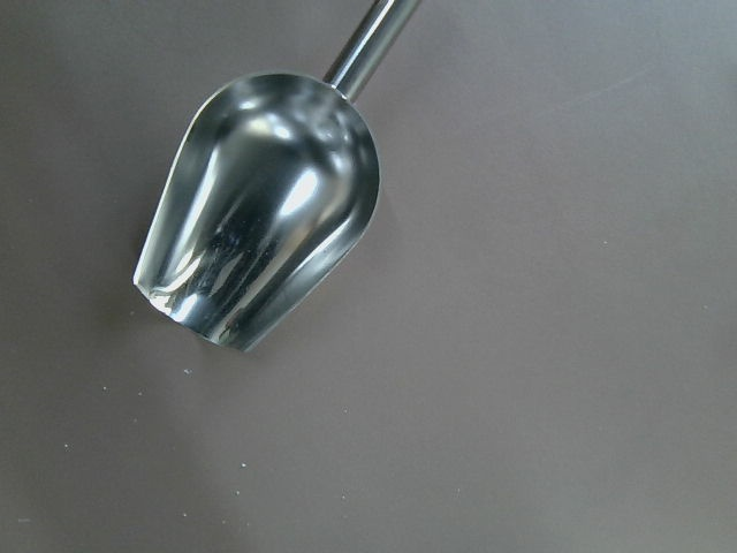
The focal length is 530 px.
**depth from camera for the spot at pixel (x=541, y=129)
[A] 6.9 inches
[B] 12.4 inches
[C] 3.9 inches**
B

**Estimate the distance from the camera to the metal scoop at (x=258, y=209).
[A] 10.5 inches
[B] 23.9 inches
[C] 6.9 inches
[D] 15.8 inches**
A

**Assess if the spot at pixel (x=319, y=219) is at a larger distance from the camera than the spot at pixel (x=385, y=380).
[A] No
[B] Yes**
A

